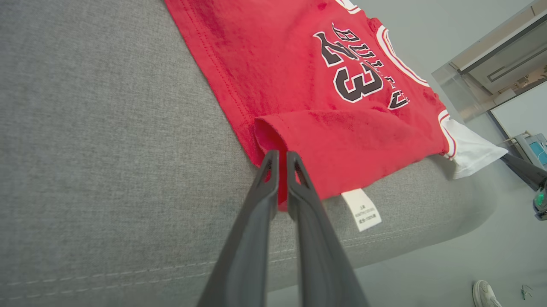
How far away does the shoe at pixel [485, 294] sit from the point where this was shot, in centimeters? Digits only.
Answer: 73.6
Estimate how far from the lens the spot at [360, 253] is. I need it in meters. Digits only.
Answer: 0.190
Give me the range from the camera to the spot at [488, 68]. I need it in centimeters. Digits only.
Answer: 319.7
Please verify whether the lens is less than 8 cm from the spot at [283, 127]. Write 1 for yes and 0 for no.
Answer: 0
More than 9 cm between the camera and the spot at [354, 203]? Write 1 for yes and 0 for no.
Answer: 1
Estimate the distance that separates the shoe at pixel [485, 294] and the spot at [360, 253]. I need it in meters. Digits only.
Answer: 1.030
